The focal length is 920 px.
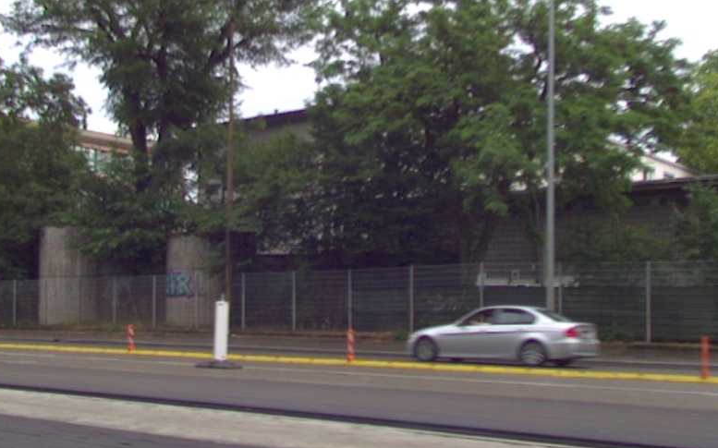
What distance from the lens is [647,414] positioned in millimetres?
10240

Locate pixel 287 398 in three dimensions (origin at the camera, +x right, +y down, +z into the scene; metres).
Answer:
(-0.97, 2.30, 12.36)

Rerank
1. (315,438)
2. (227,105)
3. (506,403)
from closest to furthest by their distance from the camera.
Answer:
(315,438) → (506,403) → (227,105)

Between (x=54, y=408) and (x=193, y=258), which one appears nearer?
(x=54, y=408)

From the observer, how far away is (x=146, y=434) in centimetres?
1012

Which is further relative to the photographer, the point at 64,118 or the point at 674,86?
the point at 64,118

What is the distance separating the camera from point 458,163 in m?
29.1

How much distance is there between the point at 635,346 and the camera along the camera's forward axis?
21.1m

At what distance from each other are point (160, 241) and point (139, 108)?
315 inches

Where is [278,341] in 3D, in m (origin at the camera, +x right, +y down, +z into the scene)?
(-2.99, 4.18, 33.48)

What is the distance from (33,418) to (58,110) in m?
40.8

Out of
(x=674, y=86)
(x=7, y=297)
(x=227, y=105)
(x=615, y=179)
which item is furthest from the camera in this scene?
(x=7, y=297)

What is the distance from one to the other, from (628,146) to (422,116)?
694 centimetres

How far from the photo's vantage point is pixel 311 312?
33.6m

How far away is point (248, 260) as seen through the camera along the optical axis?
119 ft

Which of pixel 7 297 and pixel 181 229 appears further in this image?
pixel 7 297

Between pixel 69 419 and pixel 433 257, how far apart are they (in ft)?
68.8

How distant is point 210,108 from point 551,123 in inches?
713

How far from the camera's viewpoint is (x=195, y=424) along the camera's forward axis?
431 inches

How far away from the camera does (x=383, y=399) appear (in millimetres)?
12056

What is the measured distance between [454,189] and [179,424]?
20.3m

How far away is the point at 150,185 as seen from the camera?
41.2 metres

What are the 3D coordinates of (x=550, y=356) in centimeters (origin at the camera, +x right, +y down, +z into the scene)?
(416, 285, 2075)
